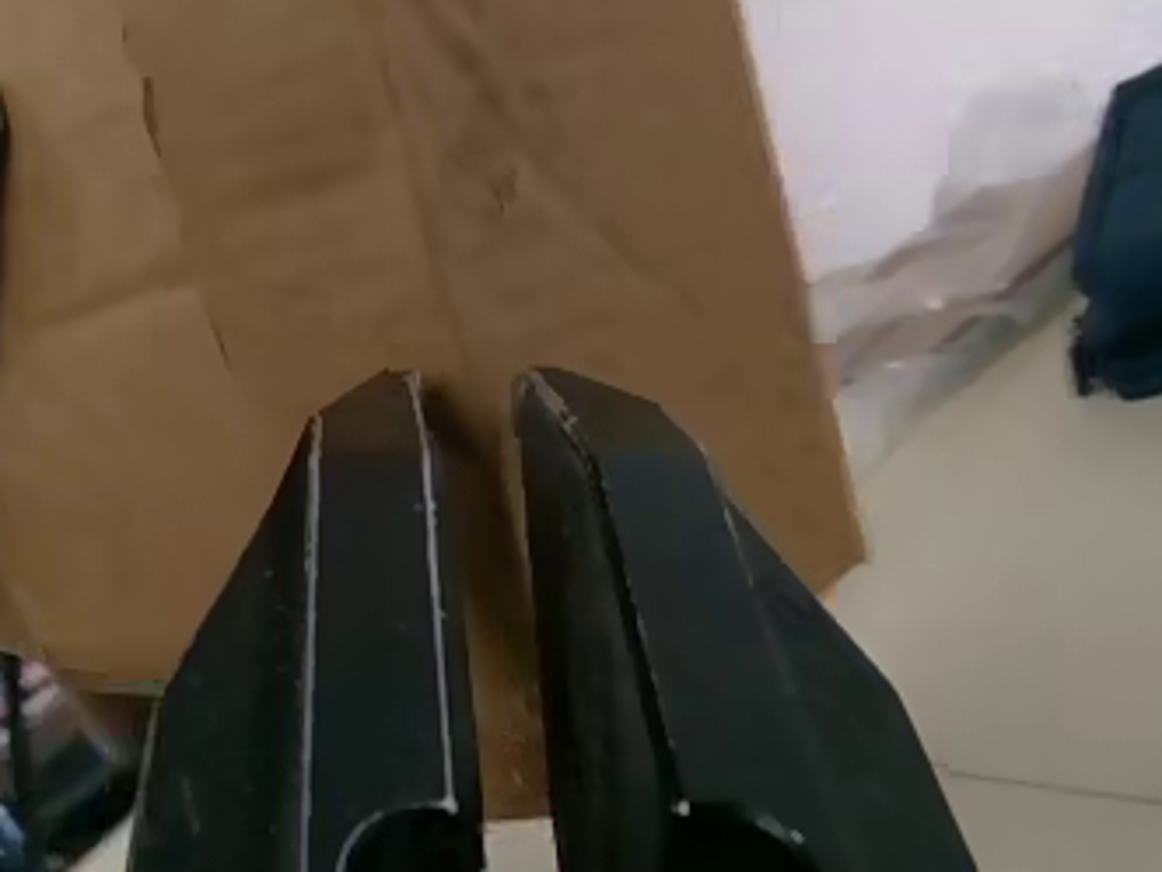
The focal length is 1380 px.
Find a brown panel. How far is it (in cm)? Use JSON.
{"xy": [355, 96], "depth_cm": 10.1}
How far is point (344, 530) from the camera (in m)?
0.07
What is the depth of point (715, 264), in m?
0.13
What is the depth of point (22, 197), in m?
0.13
